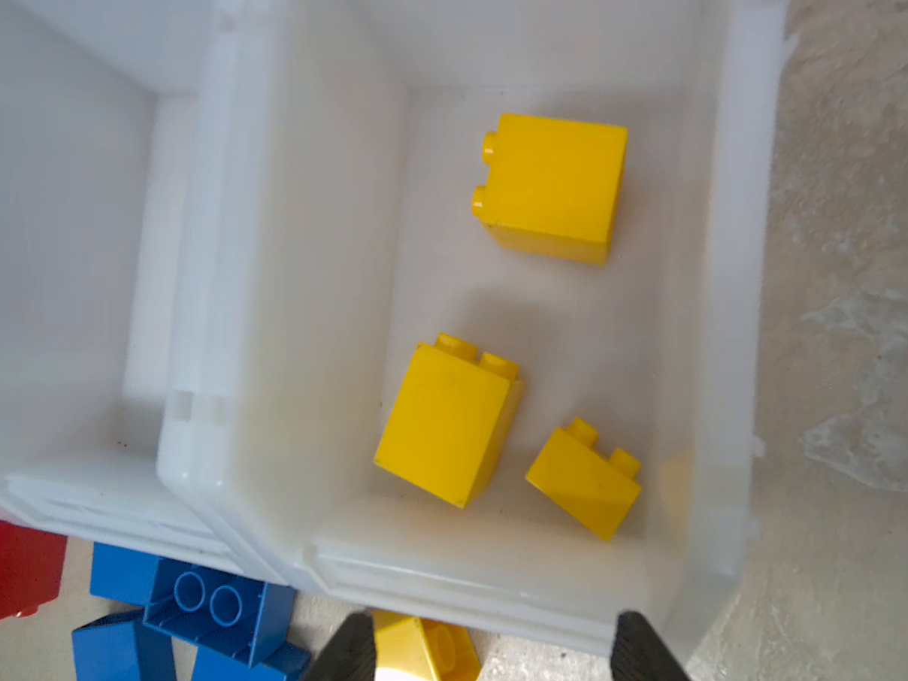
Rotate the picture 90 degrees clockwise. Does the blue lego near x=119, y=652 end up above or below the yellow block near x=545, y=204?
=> above
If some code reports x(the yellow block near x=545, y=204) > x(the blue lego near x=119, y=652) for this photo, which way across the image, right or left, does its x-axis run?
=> right
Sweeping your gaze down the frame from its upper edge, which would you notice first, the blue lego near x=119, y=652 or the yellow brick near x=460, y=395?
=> the yellow brick
